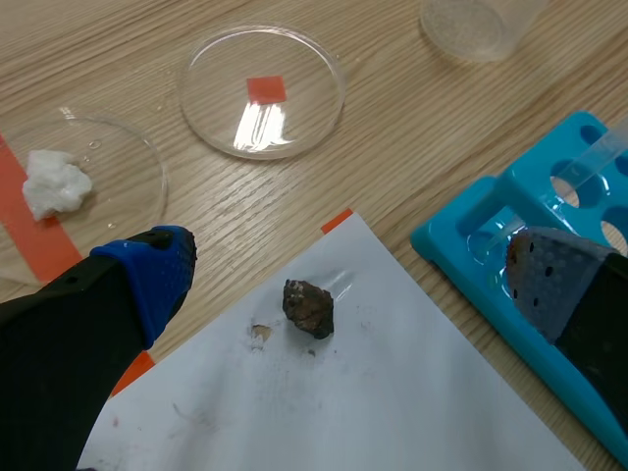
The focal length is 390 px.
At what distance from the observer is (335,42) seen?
0.24 m

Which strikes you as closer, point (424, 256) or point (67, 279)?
point (67, 279)

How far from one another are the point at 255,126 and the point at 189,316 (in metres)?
0.11

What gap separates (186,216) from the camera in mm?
188

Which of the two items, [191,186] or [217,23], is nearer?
[191,186]

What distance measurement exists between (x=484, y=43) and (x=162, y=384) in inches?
10.16

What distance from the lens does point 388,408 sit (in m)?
0.16

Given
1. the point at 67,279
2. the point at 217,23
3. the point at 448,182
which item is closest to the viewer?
the point at 67,279

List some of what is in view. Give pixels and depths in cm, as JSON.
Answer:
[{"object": "small brown mineral", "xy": [309, 309], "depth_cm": 15.7}, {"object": "white paper sheet", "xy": [392, 413], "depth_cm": 16.4}]

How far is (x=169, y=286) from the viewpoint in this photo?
96mm

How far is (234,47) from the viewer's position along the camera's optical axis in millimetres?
229

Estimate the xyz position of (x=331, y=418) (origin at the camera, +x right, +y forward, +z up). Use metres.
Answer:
(0.006, 0.161, -0.074)

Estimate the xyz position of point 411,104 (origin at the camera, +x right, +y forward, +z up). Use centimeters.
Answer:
(5.5, 22.8, 8.2)

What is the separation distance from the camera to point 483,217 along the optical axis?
168mm

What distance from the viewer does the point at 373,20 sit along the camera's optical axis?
0.821ft

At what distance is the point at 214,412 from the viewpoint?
0.16 meters

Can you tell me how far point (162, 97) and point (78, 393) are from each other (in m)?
0.18

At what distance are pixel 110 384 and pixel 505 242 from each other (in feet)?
0.55
